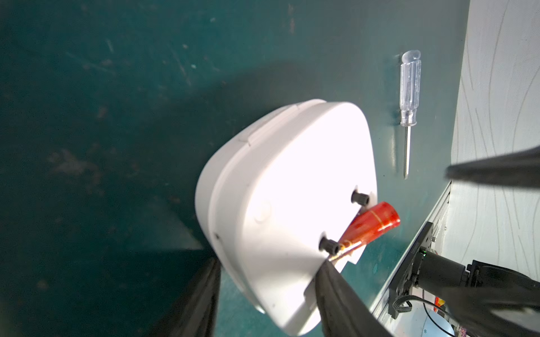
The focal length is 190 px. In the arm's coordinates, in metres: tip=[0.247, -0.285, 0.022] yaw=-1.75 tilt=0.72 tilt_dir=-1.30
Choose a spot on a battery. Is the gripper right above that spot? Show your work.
Battery: at (368, 224)
Going straight down, the gripper lands at: (268, 270)
Gap right in the image ≈ 0.052 m
Gap up in the image ≈ 0.017 m
Image right, in the arm's axes = (cos(yaw), sin(yaw)) = (cos(-1.75), sin(-1.75)) = (-0.178, -0.984)
Image up, in the arm's axes = (-sin(yaw), cos(yaw)) = (0.984, -0.178)
Move = gap right × image right + gap up × image up = 0.052 × (-0.178, -0.984) + 0.017 × (0.984, -0.178) = (0.007, -0.054) m
New position = tip + move = (0.247, -0.285) + (0.007, -0.054) = (0.254, -0.339) m
Length of the move = √(0.007² + (-0.054)²) = 0.054 m
Lined up (within 0.02 m)? 0.054 ≥ 0.02, so no
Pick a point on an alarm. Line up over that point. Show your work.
Alarm: at (280, 175)
Going straight down, the gripper lands at: (268, 270)
Gap right in the image ≈ -0.008 m, after correcting for the viewing angle (in raw pixels, the point is right of the landing spot)
Gap up in the image ≈ 0.050 m
Image right, in the arm's axes = (cos(yaw), sin(yaw)) = (cos(-1.75), sin(-1.75)) = (-0.178, -0.984)
Image up, in the arm's axes = (-sin(yaw), cos(yaw)) = (0.984, -0.178)
Move = gap right × image right + gap up × image up = -0.008 × (-0.178, -0.984) + 0.050 × (0.984, -0.178) = (0.051, -0.001) m
New position = tip + move = (0.247, -0.285) + (0.051, -0.001) = (0.298, -0.286) m
Length of the move = √(0.051² + (-0.001)²) = 0.051 m
Lined up to begin with (within 0.02 m)? 0.051 ≥ 0.02, so no
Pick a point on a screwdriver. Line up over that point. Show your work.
Screwdriver: at (410, 87)
Going straight down, the gripper lands at: (268, 270)
Gap right in the image ≈ 0.196 m
Gap up in the image ≈ 0.105 m
Image right, in the arm's axes = (cos(yaw), sin(yaw)) = (cos(-1.75), sin(-1.75)) = (-0.178, -0.984)
Image up, in the arm's axes = (-sin(yaw), cos(yaw)) = (0.984, -0.178)
Move = gap right × image right + gap up × image up = 0.196 × (-0.178, -0.984) + 0.105 × (0.984, -0.178) = (0.068, -0.212) m
New position = tip + move = (0.247, -0.285) + (0.068, -0.212) = (0.315, -0.497) m
Length of the move = √(0.068² + (-0.212)²) = 0.223 m
Lined up to begin with (within 0.02 m)? 0.223 ≥ 0.02, so no
